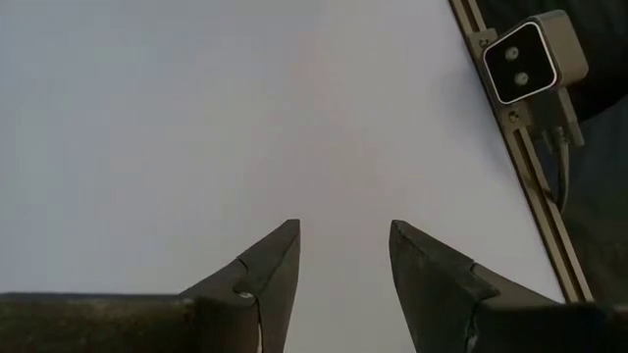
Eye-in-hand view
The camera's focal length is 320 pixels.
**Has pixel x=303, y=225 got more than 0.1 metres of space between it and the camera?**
Yes

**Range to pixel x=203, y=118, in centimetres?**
Approximately 20.3 centimetres

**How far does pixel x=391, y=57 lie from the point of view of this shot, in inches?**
Approximately 9.2 inches

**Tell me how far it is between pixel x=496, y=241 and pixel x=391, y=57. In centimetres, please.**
Approximately 15.7 centimetres

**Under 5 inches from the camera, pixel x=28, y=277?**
No

